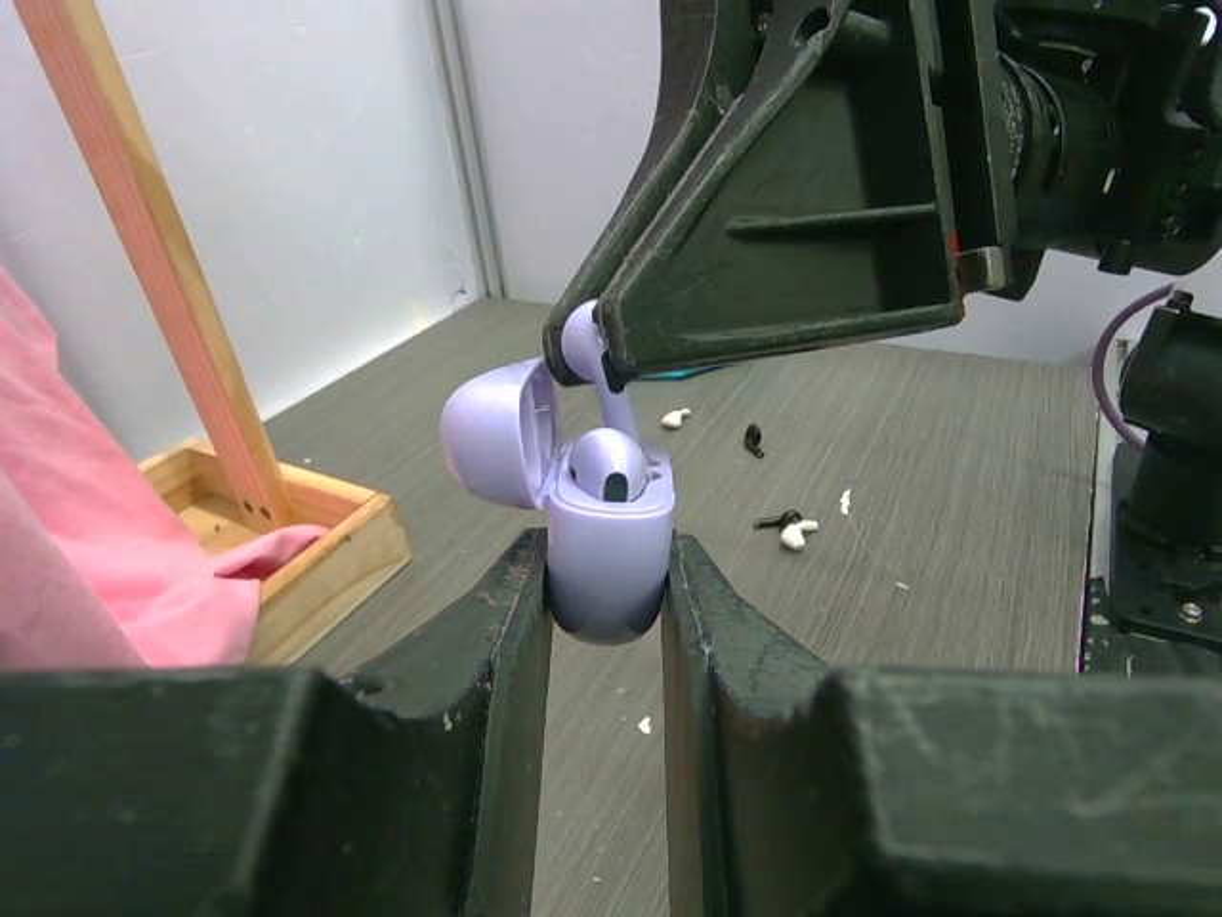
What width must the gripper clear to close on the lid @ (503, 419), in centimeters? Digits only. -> 2.0
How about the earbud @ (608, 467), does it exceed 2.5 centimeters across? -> No
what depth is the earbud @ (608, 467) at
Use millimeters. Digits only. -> 116
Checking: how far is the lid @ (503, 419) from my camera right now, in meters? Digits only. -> 0.116
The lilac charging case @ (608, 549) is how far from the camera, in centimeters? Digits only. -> 11.3
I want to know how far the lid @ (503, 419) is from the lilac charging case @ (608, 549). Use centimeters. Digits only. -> 2.6
